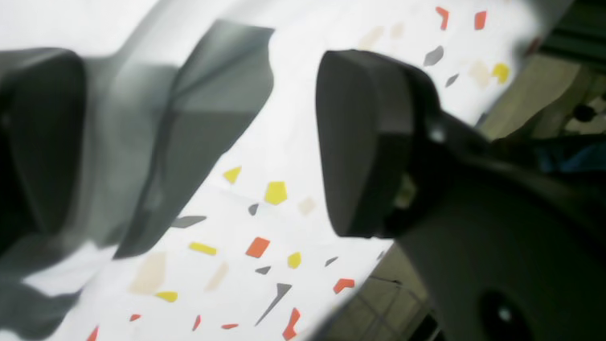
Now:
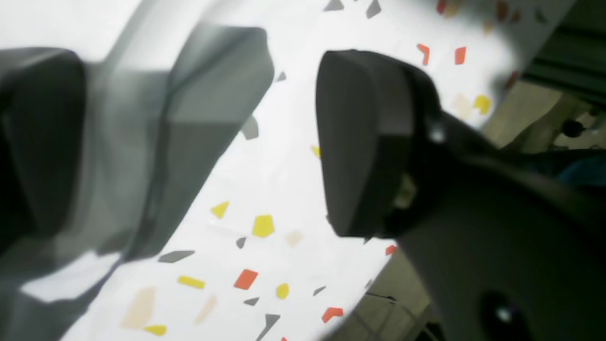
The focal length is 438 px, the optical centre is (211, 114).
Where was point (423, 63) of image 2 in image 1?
[442, 27]
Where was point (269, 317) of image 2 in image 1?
[281, 286]
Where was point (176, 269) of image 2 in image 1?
[188, 234]
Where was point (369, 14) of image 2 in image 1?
out of view
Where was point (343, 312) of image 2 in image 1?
[355, 284]
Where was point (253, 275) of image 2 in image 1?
[265, 243]
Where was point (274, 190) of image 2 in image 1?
[288, 155]
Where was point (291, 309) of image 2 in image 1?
[303, 279]
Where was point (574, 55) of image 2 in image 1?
[593, 26]
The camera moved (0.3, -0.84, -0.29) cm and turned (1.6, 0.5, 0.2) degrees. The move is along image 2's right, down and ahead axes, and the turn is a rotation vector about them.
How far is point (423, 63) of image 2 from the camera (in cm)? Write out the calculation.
Match in image 1: (442, 27)
Lens distortion: small
With the camera's turn undone = (442, 27) rotated by (-1.6, -0.5, -0.2) degrees = (436, 39)
Disparity in y = 39 - 63 = -24 px
Pixels from centre = 39 - 114 = -75 px
Depth = (focal length · move down - pixels from centre · move ahead) / disparity = (438 · (-0.84) - (-75) · (-0.29)) / (-24) = (-367.92 - 21.75) / (-24) = -389.67 / (-24) = 16.2 cm
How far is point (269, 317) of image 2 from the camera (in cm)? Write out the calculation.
Match in image 1: (281, 286)
Lens distortion: small
With the camera's turn undone = (281, 286) rotated by (-1.6, -0.5, -0.2) degrees = (278, 300)
Disparity in y = 300 - 317 = -17 px
Pixels from centre = 300 - 114 = 186 px
Depth = (focal length · move down - pixels from centre · move ahead) / disparity = (438 · (-0.84) - 186 · (-0.29)) / (-17) = (-367.92 - (-53.94)) / (-17) = -313.98 / (-17) = 18.5 cm
